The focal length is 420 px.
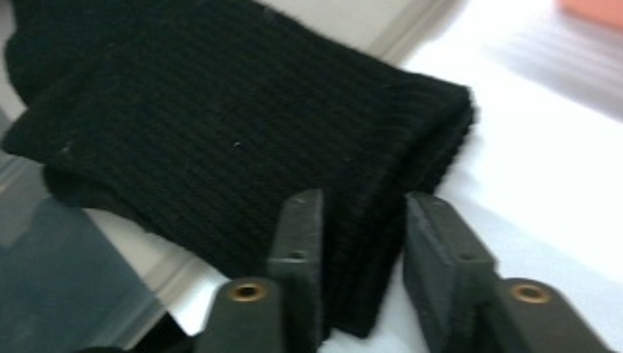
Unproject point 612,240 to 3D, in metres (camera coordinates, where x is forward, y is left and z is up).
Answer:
(0.097, -0.073, -0.015)

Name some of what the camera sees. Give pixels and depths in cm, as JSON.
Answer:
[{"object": "bare table", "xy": [587, 190], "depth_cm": 10.4}]

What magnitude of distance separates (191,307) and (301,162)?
49mm

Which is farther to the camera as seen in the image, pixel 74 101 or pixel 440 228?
pixel 74 101

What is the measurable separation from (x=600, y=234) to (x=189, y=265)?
0.11 meters

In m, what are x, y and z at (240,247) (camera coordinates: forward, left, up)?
(0.097, 0.016, -0.017)

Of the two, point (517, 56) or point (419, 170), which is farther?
point (517, 56)

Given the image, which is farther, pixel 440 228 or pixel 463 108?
pixel 463 108

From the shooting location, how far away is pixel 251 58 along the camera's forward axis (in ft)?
0.42

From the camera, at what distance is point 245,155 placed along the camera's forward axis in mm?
108

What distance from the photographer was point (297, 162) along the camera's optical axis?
103mm

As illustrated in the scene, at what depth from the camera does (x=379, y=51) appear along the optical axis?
145mm

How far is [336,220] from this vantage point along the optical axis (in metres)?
0.09

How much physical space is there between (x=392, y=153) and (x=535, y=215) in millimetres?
44

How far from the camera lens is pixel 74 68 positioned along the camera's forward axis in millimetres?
166

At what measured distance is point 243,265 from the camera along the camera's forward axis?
0.313ft

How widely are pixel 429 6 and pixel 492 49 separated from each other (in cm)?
2.8

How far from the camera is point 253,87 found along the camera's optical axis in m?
0.12
